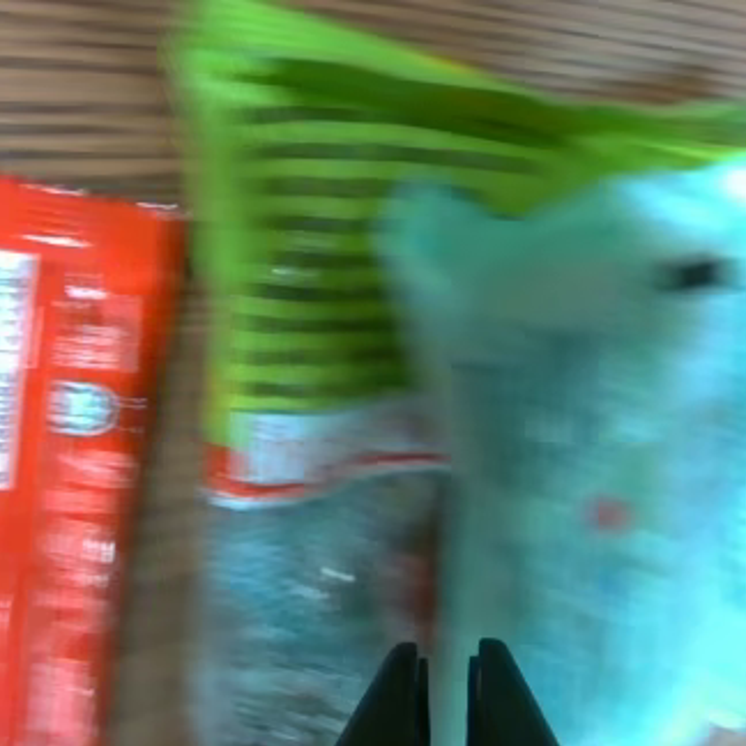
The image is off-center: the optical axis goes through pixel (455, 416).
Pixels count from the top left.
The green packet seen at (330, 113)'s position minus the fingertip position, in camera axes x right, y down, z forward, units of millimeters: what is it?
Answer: (-15, -74, 4)
